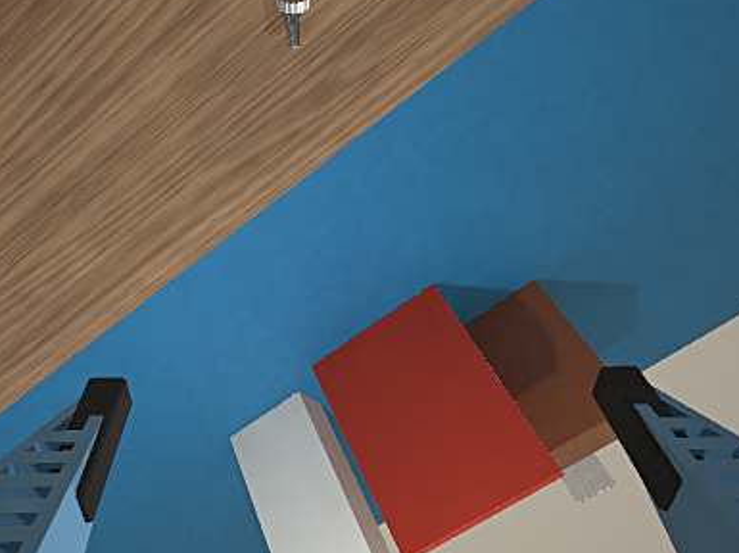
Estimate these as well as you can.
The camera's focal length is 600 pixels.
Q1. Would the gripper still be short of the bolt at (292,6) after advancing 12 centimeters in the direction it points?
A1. yes

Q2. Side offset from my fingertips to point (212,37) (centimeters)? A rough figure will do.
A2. About 6 centimeters left, I think.

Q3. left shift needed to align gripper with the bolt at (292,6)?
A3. yes

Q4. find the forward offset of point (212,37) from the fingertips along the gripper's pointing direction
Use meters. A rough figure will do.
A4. Around 0.29 meters to go.

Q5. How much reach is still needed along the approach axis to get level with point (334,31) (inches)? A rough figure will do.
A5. Estimated 13 inches.

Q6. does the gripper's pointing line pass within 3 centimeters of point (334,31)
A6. yes

